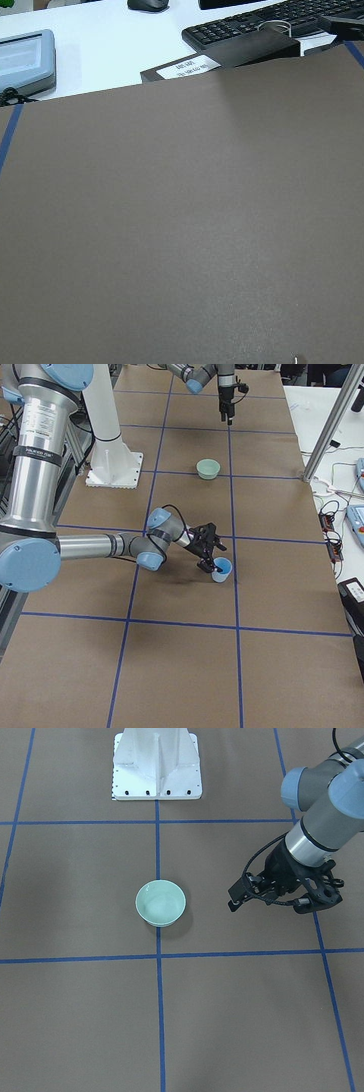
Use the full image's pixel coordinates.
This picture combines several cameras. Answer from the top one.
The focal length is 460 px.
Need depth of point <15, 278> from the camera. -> 0.34 metres
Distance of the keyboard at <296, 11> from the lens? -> 0.89 metres
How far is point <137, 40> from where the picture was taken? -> 0.92 metres
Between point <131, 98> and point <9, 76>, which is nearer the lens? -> point <131, 98>
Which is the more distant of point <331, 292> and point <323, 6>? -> point <323, 6>
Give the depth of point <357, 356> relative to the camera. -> 0.25 metres
